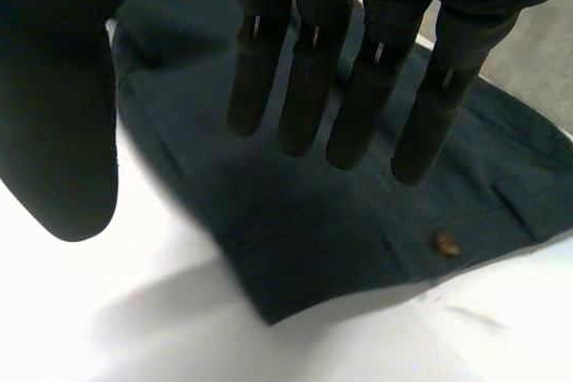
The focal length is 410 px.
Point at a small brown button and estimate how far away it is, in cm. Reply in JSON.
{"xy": [443, 244], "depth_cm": 26.7}
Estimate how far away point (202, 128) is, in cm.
28.0
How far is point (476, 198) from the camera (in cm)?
30.8
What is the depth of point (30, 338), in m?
0.18
